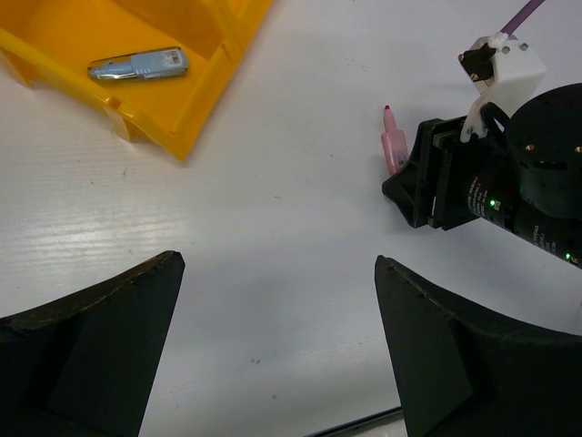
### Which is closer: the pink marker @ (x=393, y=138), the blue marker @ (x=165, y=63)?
It looks like the blue marker is nearer.

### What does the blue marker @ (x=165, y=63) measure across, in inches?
It's about 0.9 in across.

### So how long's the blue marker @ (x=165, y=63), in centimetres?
Around 8.4 cm, longest side.

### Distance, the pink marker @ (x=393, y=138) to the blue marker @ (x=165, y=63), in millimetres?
That's roughly 247 mm.

